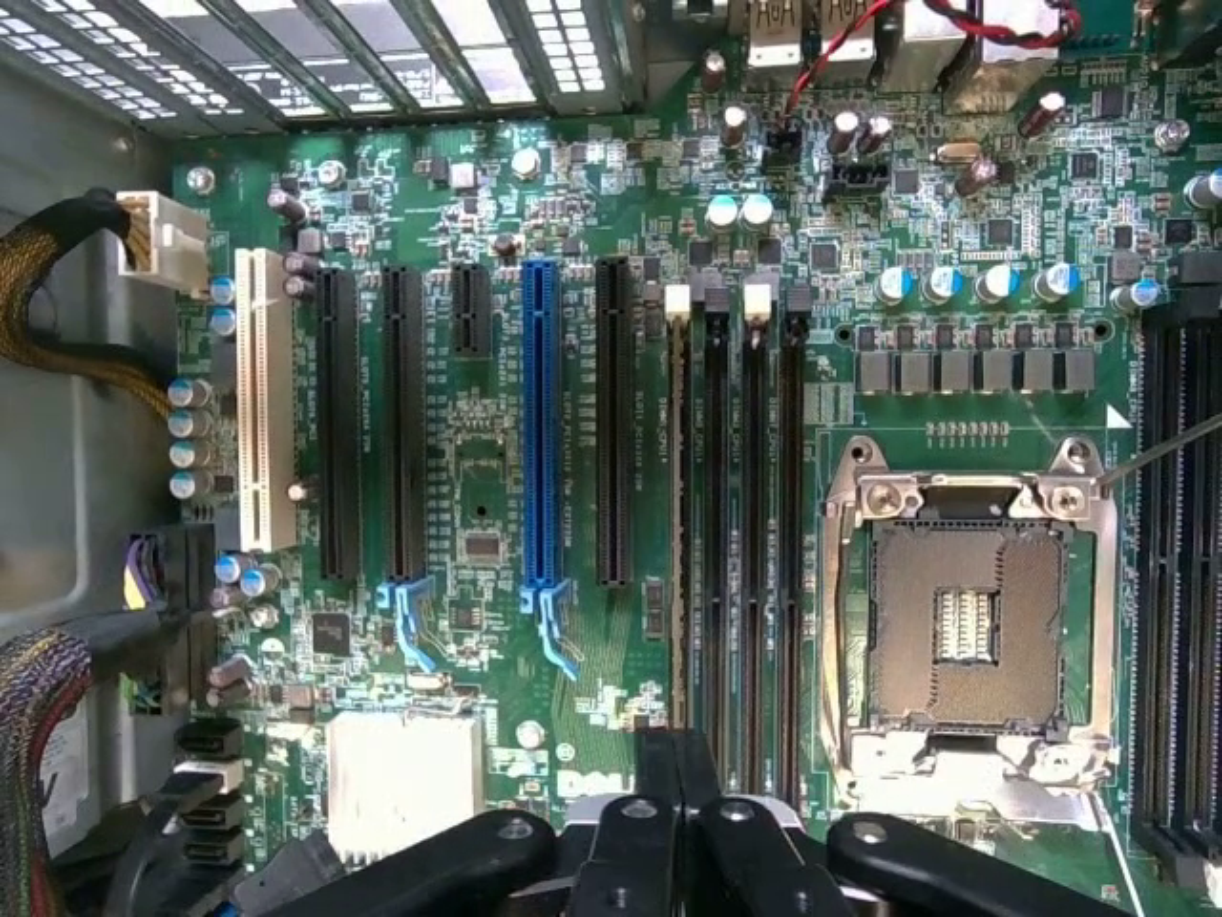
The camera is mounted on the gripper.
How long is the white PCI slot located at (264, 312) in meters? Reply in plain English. Measured along its longest side, the white PCI slot located at (264, 312) is about 0.085 metres.
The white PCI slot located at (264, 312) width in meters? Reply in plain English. The true width of the white PCI slot located at (264, 312) is 0.015 metres.
